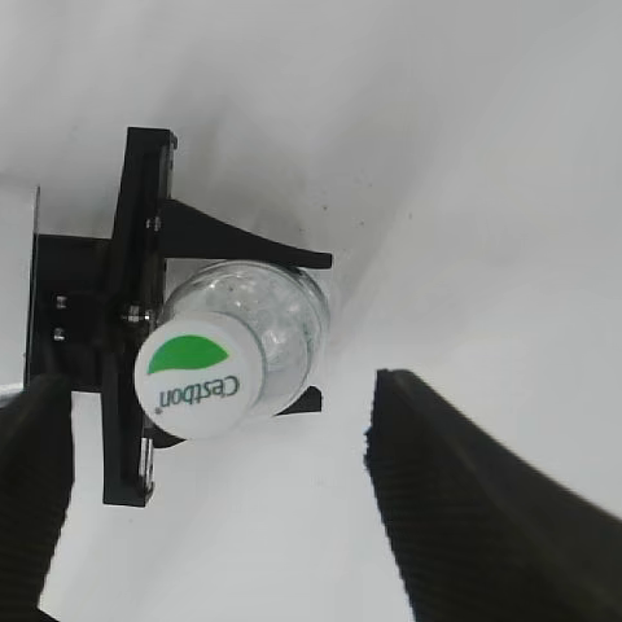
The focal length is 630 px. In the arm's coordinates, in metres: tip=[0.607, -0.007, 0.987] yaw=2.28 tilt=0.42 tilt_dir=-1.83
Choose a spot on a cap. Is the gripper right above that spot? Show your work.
Cap: at (198, 376)
Where the gripper would land: (255, 380)
Gap right in the image ≈ -0.014 m
Gap up in the image ≈ 0.001 m
Image right, in the arm's axes = (cos(yaw), sin(yaw)) = (cos(2.28), sin(2.28)) = (-0.651, 0.759)
Image up, in the arm's axes = (-sin(yaw), cos(yaw)) = (-0.759, -0.651)
Move = gap right · image right + gap up · image up = -0.014 · (-0.651, 0.759) + 0.001 · (-0.759, -0.651) = (0.008, -0.011) m
Goal = tip + move = (0.607, -0.007) + (0.008, -0.011) = (0.615, -0.018) m
Distance to move = √(0.008² + (-0.011)²) = 0.014 m
Lined up (within 0.02 m)? 0.014 < 0.02, so yes
